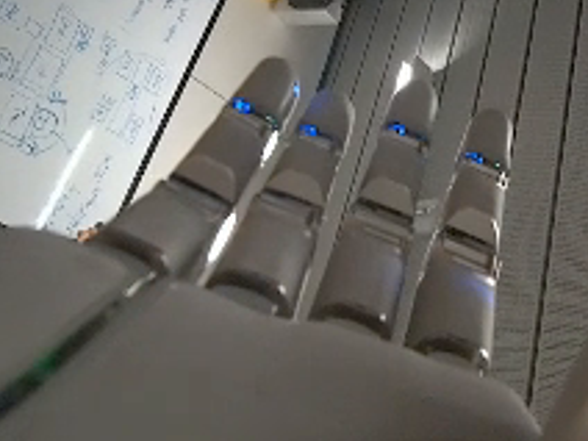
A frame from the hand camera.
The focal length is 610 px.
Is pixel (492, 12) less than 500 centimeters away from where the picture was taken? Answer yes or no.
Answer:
Yes.
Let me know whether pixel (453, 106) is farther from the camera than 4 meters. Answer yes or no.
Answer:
No.
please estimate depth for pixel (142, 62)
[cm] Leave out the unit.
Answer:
234
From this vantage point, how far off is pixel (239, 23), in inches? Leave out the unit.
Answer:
114
